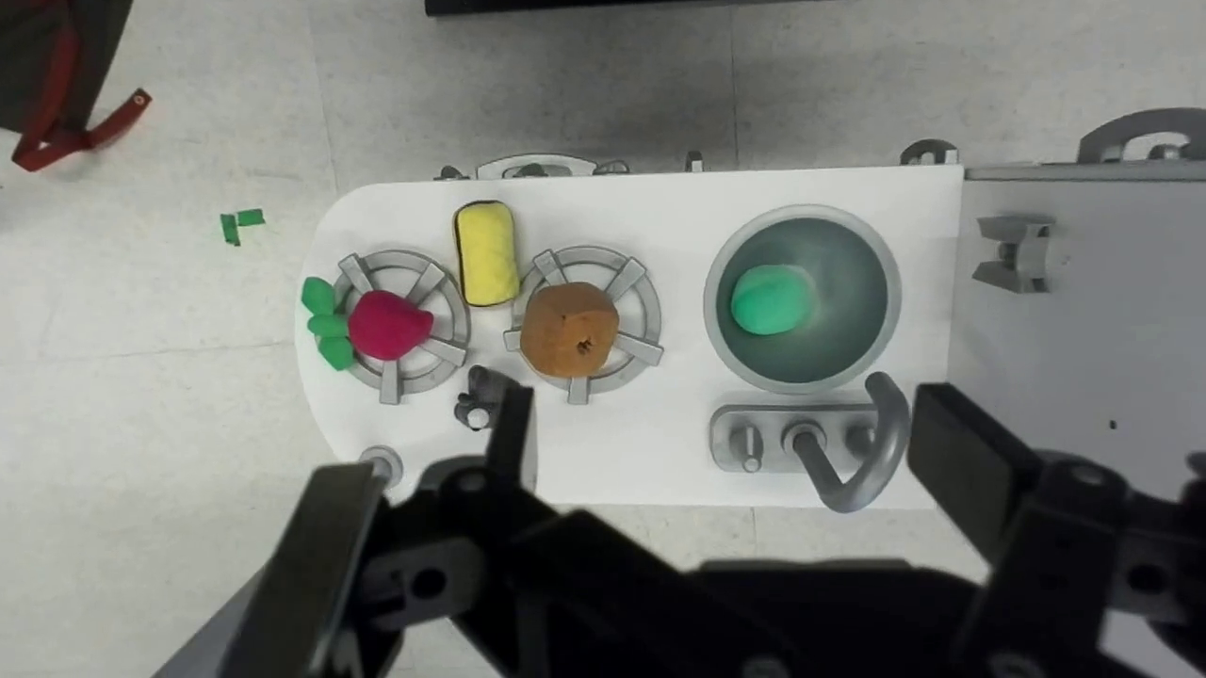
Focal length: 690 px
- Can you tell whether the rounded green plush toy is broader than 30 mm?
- yes
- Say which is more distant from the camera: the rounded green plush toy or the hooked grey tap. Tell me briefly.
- The farther one is the rounded green plush toy.
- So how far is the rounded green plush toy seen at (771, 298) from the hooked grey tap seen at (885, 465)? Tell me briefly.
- Roughly 229 mm in a straight line.
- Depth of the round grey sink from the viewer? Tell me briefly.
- Somewhere near 597 mm.
